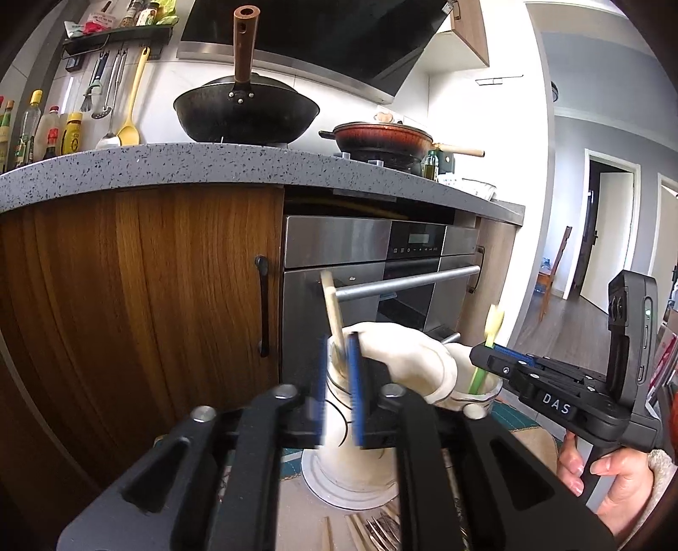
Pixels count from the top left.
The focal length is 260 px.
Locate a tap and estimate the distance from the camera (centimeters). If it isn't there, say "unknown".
unknown

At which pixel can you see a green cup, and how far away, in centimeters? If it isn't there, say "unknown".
unknown

